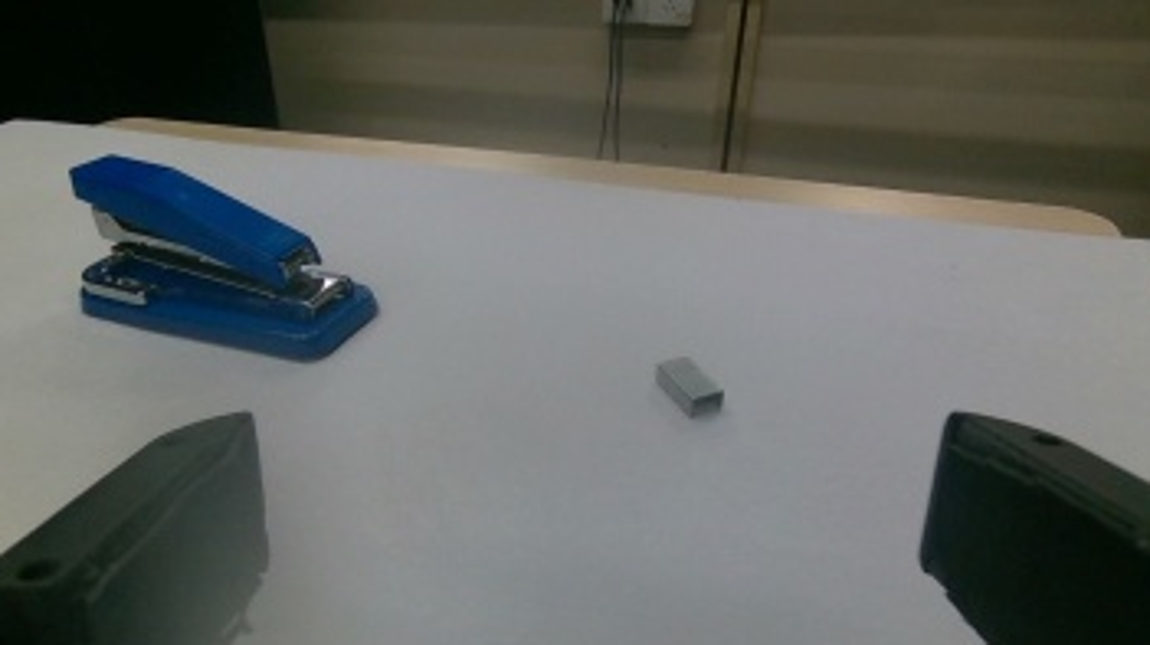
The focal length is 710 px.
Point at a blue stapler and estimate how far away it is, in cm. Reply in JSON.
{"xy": [211, 276], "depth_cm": 29.3}
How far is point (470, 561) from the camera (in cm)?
19.3
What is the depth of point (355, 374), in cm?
26.8
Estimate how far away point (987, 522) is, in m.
0.078
